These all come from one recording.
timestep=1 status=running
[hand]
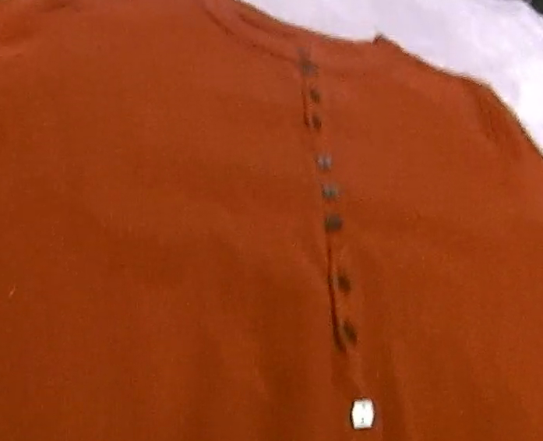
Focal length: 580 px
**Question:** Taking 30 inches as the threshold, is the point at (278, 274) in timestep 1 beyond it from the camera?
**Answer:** No

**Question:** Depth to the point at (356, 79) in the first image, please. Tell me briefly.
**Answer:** Roughly 18.6 inches from the viewpoint.

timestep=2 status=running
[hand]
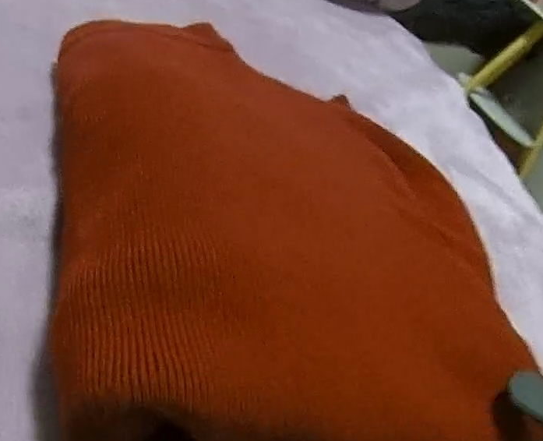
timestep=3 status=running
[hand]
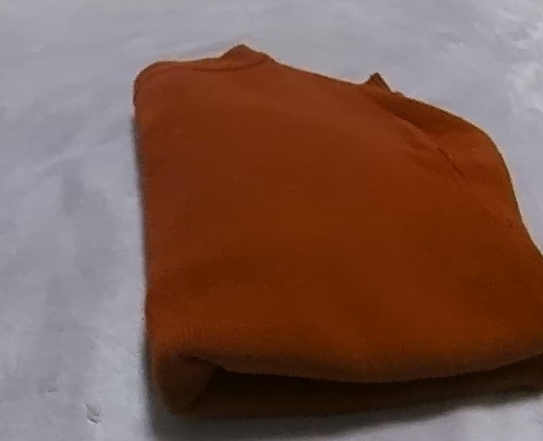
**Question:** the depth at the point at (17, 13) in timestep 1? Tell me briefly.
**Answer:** Close to 15.4 inches.

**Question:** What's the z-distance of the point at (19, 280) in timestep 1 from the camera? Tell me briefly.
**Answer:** 9.2 inches from the camera.

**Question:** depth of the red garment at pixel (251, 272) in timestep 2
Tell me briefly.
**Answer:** Its depth is about 6.6 inches.

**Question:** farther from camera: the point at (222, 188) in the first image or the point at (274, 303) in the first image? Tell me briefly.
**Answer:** The point at (222, 188) in the first image, I'd say.

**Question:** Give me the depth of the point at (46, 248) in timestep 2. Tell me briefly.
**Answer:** Depth: 8.0 inches.

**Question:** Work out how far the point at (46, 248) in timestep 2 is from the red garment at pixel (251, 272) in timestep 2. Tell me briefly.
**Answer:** approx 3.3 inches

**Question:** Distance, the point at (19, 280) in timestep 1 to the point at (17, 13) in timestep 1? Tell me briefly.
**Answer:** Estimated: 10.0 inches.

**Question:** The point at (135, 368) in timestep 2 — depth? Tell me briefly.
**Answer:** Depth: 4.9 inches.

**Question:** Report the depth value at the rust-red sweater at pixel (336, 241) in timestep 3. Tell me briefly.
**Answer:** It's roughly 10.9 inches from the lens.

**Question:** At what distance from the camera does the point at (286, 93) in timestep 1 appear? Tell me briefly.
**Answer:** Looks like 16.4 inches.

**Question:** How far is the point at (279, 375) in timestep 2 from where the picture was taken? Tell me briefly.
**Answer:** The depth is 5.6 inches.

